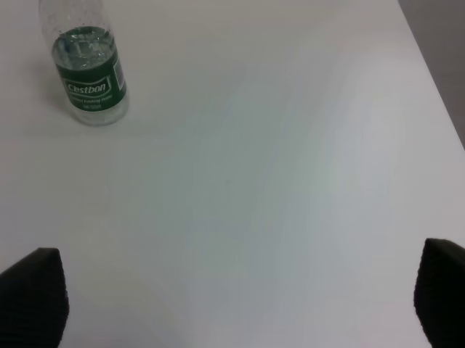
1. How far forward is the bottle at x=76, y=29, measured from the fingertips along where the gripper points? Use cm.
around 28.2 cm
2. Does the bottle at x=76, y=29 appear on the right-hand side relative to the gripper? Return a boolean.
false
